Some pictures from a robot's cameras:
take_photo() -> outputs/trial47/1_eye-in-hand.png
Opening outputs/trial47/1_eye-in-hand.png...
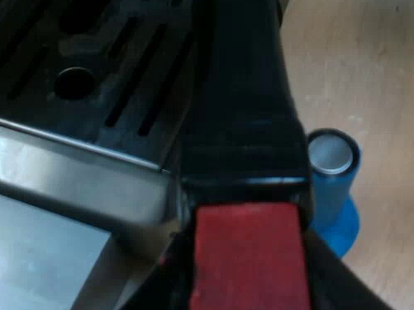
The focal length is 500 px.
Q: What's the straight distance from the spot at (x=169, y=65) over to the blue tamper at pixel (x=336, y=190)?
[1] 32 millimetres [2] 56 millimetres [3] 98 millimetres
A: 3
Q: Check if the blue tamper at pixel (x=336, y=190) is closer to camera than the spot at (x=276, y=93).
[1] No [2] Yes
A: 1
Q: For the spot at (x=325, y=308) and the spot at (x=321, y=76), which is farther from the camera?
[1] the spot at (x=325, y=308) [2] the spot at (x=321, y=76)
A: 2
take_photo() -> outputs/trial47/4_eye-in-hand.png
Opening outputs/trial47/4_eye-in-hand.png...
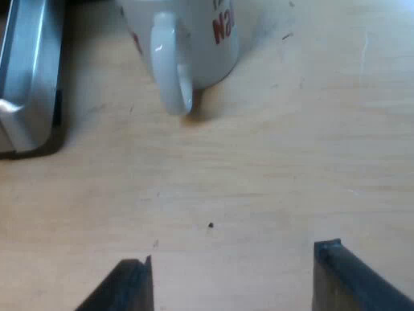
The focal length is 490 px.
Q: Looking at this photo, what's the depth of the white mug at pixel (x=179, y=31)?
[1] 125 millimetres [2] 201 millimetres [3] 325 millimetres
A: 3
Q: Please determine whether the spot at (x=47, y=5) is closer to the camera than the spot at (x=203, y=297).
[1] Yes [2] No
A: 2
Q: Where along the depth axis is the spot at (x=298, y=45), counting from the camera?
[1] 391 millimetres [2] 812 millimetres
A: 1
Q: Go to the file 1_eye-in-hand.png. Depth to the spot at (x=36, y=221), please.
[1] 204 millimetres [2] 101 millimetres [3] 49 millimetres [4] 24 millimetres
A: 1
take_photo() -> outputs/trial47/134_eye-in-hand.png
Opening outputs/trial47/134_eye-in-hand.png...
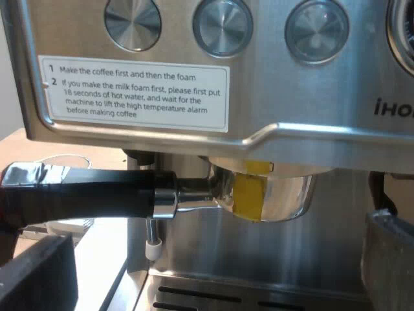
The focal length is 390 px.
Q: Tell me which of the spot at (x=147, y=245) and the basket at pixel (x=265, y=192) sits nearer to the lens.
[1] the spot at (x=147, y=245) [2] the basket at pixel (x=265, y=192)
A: 2
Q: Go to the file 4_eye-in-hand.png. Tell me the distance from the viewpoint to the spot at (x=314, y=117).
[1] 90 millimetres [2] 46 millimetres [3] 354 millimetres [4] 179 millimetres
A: 3
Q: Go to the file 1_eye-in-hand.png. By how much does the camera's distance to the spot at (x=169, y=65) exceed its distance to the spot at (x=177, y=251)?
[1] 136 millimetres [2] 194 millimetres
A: 1
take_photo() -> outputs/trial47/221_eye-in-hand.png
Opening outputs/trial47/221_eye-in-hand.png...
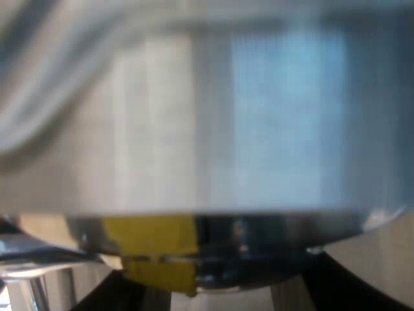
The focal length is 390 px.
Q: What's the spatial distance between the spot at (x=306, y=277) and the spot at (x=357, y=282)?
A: 10 millimetres
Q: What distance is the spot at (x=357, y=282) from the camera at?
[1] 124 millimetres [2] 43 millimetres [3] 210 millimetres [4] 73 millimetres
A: 4
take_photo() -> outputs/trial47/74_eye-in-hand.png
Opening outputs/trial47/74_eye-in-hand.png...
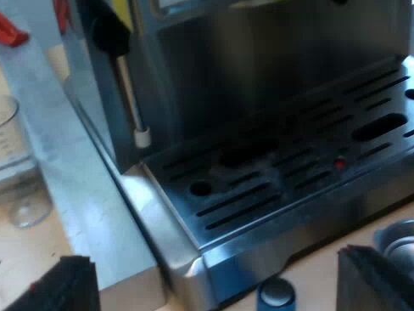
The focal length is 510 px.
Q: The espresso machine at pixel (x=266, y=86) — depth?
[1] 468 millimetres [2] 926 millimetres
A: 1
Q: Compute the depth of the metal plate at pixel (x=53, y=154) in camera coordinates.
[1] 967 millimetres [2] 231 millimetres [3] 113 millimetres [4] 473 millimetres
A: 4
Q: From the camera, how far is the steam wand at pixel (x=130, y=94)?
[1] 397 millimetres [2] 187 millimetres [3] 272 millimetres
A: 1
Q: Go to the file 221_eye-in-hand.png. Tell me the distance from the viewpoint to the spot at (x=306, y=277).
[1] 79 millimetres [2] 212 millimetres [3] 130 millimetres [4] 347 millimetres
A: 1
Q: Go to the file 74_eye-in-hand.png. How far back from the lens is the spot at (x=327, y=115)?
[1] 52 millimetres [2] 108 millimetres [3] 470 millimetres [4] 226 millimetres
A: 3
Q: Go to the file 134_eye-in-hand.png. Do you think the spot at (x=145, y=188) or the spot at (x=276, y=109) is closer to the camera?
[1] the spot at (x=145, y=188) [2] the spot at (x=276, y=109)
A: 2
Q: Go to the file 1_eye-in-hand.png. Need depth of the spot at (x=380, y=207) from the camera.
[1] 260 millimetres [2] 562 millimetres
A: 1
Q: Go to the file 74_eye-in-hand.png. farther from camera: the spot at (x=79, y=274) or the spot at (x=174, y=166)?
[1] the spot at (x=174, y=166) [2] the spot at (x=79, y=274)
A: 1
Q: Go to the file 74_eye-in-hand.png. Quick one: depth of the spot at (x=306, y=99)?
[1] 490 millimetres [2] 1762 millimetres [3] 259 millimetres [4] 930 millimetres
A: 1
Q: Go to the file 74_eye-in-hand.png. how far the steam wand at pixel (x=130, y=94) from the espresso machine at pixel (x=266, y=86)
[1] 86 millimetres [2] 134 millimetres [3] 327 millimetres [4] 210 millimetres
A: 2
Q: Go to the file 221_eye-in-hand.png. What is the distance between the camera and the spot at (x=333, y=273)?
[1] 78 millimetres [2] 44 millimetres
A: 1
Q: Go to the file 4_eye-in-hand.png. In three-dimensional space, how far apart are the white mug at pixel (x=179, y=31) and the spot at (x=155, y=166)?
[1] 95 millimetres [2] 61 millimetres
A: 1
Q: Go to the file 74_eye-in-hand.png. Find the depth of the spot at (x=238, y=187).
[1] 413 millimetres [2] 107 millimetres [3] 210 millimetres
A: 1
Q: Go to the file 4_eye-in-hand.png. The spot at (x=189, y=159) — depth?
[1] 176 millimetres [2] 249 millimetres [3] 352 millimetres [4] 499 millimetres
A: 3
